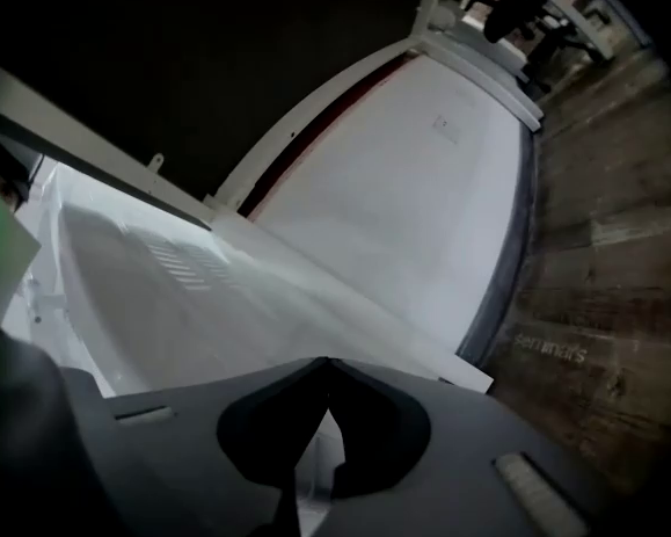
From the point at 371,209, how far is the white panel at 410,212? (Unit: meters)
0.086 m or so.
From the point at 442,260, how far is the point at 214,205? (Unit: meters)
0.465 m or so.
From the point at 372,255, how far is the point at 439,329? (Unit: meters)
0.218 m or so.
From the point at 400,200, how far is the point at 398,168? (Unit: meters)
0.080 m or so.
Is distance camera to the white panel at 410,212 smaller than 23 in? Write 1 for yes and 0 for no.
1
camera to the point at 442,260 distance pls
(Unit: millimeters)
The camera is 345 mm from the point at 442,260.
